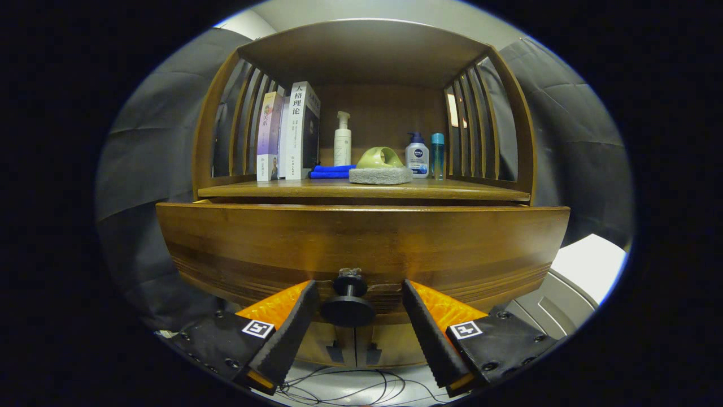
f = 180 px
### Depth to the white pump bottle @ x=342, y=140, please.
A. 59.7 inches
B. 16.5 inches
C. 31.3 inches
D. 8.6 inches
B

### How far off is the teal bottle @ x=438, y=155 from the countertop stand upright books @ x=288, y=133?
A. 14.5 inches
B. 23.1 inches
A

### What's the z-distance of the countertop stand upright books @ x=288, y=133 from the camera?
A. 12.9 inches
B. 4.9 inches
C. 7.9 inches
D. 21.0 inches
A

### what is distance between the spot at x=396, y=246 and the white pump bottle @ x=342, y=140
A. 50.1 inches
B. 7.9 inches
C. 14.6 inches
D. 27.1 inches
C

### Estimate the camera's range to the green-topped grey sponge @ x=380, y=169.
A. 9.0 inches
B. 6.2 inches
A

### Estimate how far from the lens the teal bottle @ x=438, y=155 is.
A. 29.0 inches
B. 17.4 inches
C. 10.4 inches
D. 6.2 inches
B

